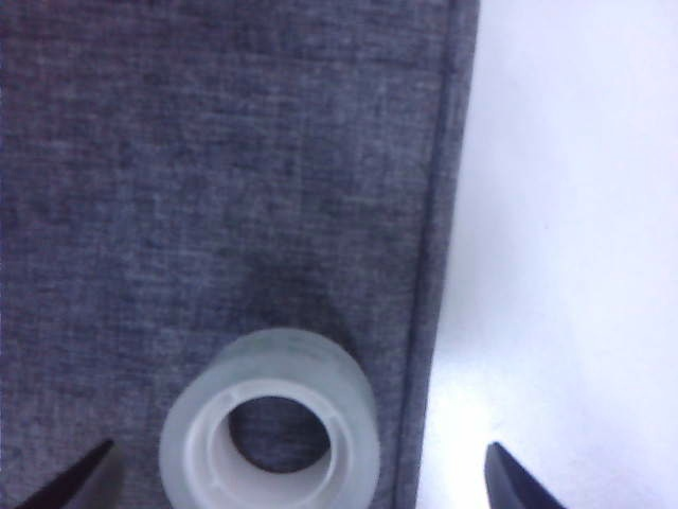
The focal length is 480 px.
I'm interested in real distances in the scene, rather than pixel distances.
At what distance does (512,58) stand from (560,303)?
64 millimetres

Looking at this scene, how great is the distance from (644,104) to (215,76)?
4.10 inches

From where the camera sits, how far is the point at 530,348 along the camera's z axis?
13.2 cm

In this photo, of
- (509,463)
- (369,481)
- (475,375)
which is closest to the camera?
(509,463)

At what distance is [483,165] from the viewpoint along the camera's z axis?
0.405ft

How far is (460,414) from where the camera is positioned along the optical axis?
0.136 m

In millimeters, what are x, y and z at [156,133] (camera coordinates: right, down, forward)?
(-45, -29, 113)

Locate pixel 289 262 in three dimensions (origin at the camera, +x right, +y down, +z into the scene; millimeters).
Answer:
(-14, 2, 117)

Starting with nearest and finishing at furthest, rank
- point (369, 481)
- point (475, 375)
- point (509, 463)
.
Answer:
point (509, 463) → point (369, 481) → point (475, 375)

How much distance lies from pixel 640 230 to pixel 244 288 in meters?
0.103

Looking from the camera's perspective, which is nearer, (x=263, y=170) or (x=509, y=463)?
(x=509, y=463)

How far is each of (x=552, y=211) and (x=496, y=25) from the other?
0.048 metres

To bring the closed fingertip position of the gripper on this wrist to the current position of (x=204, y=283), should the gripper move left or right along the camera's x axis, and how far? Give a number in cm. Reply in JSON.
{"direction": "left", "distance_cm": 2.6}

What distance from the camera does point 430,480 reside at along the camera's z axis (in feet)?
0.461

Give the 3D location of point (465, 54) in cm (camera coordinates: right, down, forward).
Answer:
(2.8, -4.8, 11.4)

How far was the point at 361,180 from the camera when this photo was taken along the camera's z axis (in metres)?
0.114

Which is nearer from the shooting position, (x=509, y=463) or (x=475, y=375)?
(x=509, y=463)

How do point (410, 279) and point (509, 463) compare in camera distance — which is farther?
point (410, 279)

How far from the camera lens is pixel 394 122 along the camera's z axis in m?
0.112

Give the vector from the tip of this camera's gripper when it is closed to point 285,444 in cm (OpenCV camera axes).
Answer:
(-0.7, 1.1, 2.9)

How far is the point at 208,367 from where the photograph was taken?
0.363ft

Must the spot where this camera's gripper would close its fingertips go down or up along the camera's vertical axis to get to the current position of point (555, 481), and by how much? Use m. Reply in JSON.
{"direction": "down", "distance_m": 0.028}

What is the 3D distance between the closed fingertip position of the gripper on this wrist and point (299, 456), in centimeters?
3.3

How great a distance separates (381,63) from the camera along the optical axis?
0.109 meters

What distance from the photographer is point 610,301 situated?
0.129 metres

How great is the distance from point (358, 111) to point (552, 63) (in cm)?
5.0

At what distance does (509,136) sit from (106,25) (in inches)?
3.87
